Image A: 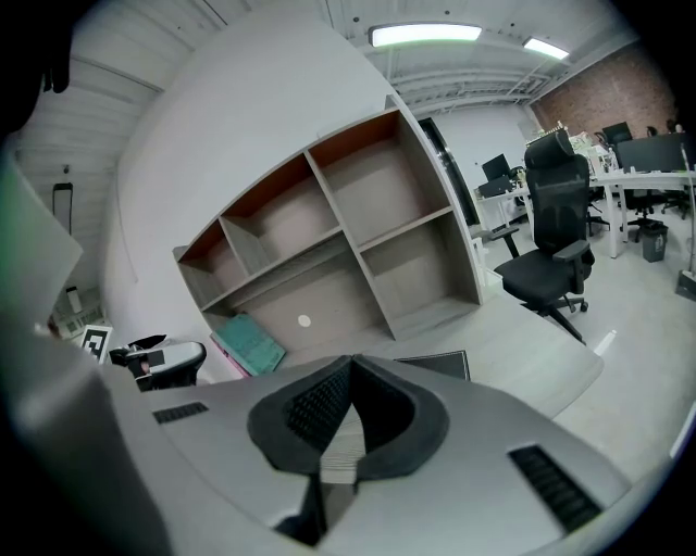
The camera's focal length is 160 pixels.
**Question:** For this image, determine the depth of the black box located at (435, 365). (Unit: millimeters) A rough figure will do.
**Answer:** approx. 206 millimeters

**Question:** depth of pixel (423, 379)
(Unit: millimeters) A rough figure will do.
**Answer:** approx. 70 millimeters

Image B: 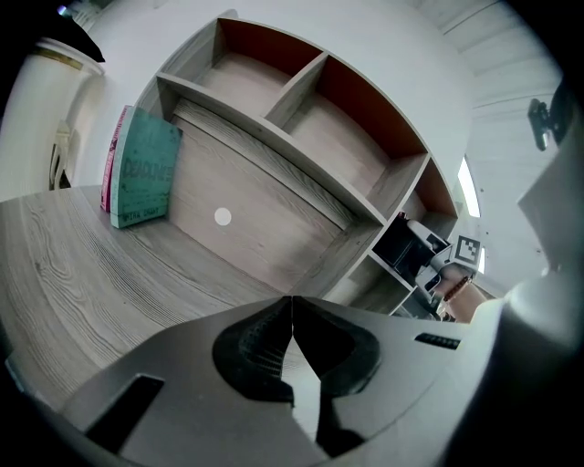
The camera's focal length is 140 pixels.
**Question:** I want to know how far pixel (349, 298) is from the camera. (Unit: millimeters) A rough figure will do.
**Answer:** approx. 458 millimeters

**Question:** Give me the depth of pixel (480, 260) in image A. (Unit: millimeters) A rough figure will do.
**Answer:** approx. 613 millimeters

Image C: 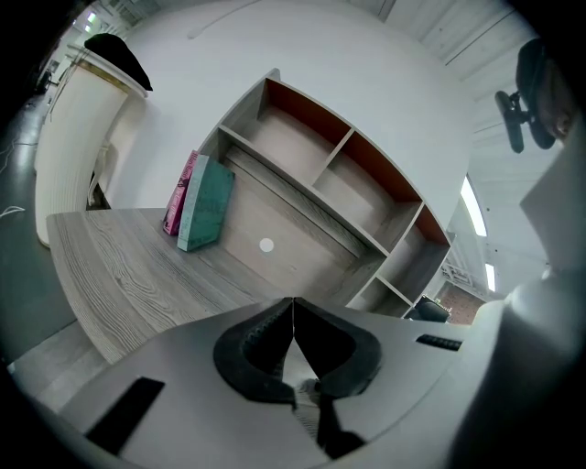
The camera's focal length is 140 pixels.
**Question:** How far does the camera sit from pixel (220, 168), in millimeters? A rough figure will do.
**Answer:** approx. 345 millimeters

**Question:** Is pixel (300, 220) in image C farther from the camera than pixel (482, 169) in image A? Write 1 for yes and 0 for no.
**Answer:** 0

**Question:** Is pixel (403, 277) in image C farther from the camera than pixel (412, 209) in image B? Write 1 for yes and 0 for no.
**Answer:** 1

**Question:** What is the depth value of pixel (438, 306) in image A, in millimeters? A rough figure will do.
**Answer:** approx. 475 millimeters

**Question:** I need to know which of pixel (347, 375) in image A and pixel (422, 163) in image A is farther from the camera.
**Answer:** pixel (422, 163) in image A

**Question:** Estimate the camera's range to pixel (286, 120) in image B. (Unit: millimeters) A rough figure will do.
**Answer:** approx. 282 millimeters

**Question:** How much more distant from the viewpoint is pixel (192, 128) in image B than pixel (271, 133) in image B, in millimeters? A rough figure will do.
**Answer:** approx. 72 millimeters

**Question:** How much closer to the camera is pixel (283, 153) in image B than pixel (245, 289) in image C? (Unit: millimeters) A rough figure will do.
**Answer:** 101 millimeters

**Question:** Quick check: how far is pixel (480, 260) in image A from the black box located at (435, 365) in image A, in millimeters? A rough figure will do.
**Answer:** approx. 631 millimeters

